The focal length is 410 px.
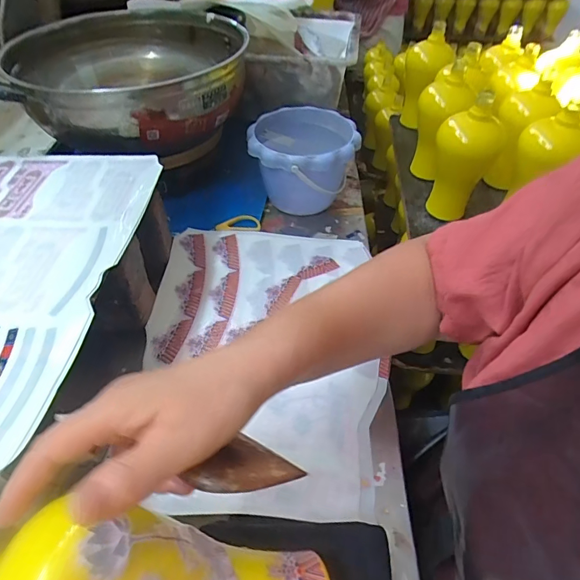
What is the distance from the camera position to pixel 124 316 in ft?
1.53

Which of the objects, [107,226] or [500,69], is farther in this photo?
[500,69]

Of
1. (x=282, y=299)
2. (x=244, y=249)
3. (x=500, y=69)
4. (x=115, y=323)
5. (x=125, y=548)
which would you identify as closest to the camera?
(x=125, y=548)

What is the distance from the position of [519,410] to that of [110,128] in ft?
1.69

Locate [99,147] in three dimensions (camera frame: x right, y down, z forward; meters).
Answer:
(-0.241, -0.180, 0.523)

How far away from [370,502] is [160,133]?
47.7 centimetres

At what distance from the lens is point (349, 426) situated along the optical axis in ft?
1.33

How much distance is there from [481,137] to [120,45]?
60.9cm

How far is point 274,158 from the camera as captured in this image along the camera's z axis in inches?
21.51

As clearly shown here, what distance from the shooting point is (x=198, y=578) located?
8.06 inches

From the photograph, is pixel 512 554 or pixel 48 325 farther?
pixel 48 325

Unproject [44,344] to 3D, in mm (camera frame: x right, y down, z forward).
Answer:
(-188, 42, 317)

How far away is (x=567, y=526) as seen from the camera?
0.20 meters

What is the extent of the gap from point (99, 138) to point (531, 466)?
1.791 feet

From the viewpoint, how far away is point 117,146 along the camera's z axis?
52.2 centimetres

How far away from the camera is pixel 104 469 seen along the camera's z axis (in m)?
0.19

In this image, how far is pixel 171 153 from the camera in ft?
1.84

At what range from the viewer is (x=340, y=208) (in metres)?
0.66

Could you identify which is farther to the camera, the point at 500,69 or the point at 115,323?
the point at 500,69

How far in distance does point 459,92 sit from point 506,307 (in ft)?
1.96

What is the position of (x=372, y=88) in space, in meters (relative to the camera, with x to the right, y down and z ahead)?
(0.293, -0.714, 1.464)

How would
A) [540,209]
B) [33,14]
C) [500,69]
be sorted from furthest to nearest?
1. [33,14]
2. [500,69]
3. [540,209]

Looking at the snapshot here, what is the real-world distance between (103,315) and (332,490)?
30.3 cm
